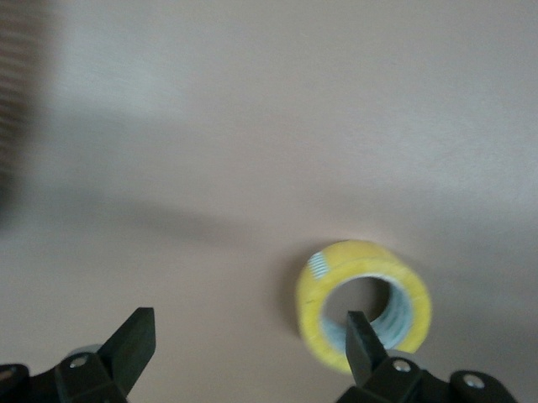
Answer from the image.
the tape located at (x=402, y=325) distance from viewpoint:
291 millimetres
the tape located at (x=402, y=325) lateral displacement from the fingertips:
right: 128 millimetres
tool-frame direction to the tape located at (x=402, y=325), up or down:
down
